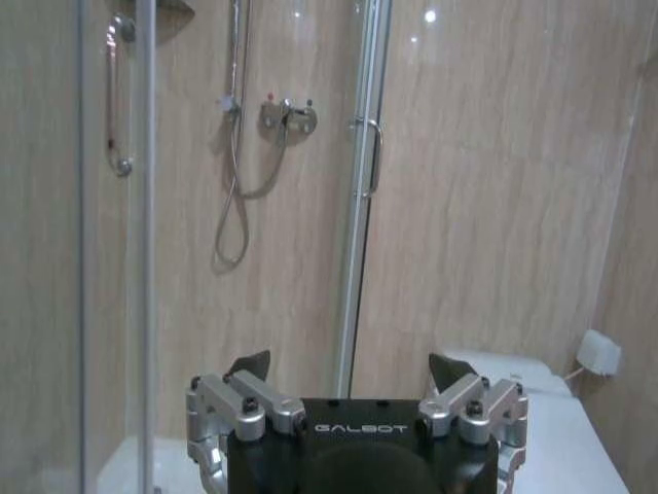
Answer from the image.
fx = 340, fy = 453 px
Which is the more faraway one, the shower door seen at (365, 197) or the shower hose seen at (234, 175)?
The shower hose
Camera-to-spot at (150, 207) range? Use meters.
0.53 meters
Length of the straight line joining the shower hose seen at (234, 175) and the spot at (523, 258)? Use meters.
1.24 meters
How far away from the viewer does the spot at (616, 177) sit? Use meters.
1.43 meters
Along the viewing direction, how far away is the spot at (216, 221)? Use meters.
1.32 meters
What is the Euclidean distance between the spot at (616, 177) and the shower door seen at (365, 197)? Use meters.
1.22 meters
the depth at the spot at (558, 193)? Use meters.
1.43 meters
